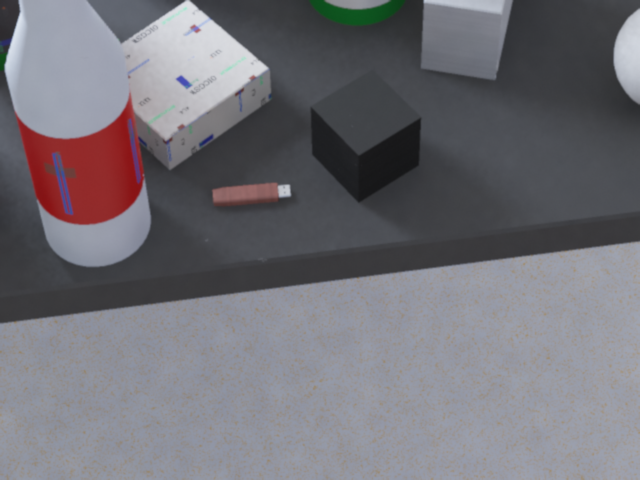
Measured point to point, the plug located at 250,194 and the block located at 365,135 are 7.7 cm apart.
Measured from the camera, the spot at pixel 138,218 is 97.8 cm away.
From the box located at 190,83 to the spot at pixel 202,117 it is 2.5 cm.
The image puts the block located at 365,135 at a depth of 98.3 cm.
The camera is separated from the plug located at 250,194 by 100.9 cm.
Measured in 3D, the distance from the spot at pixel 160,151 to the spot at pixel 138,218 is 5.8 cm.
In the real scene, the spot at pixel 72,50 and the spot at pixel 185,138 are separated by 16.7 cm, point to point.
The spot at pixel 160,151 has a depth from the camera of 102.0 cm.
